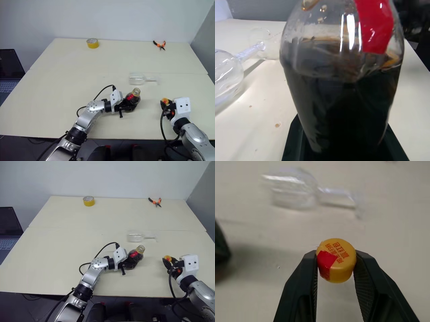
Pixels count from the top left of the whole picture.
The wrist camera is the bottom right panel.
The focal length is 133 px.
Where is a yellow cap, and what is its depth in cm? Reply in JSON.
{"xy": [335, 260], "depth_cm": 8.1}
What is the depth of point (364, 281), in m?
0.070
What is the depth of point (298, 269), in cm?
7.0
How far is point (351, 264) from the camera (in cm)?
8.0
